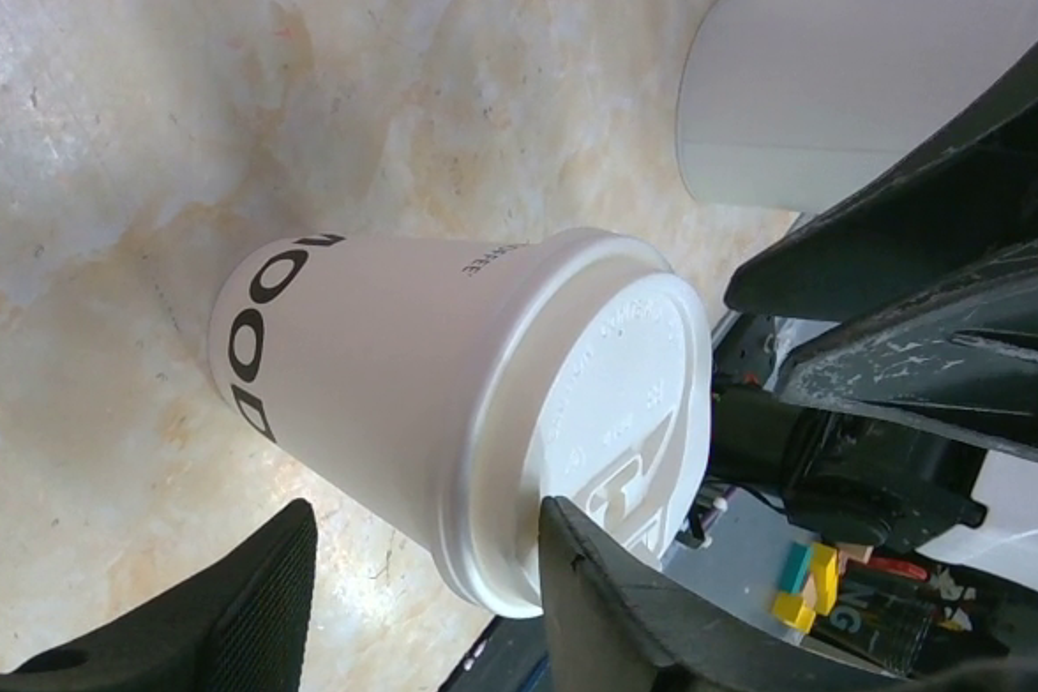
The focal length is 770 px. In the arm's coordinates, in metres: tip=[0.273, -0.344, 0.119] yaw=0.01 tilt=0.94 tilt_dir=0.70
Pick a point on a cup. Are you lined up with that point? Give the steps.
Cup: at (468, 373)
Where the gripper would land if lowered straight down: (427, 515)
Gap right in the image ≈ 0.006 m
Gap up in the image ≈ 0.029 m
Image right, in the arm's axes = (cos(yaw), sin(yaw)) = (cos(0.01), sin(0.01)) = (1.000, 0.010)
Image up, in the arm's axes = (-sin(yaw), cos(yaw)) = (-0.010, 1.000)
Move = gap right × image right + gap up × image up = 0.006 × (1.000, 0.010) + 0.029 × (-0.010, 1.000) = (0.006, 0.029) m
Target = tip + move = (0.273, -0.344) + (0.006, 0.029) = (0.279, -0.315) m
Length of the move = √(0.006² + 0.029²) = 0.030 m
Lined up (within 0.02 m)? 0.030 ≥ 0.02, so no
